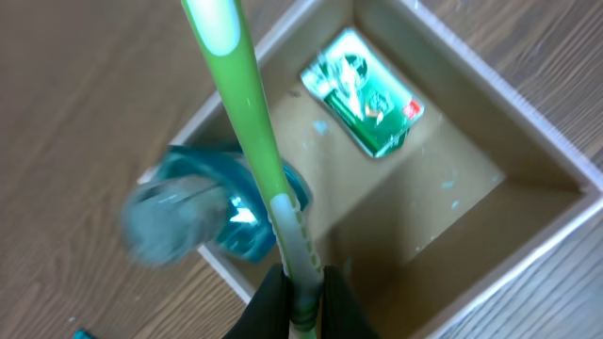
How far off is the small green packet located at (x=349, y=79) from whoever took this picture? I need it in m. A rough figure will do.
0.24
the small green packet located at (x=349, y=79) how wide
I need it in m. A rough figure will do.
0.05
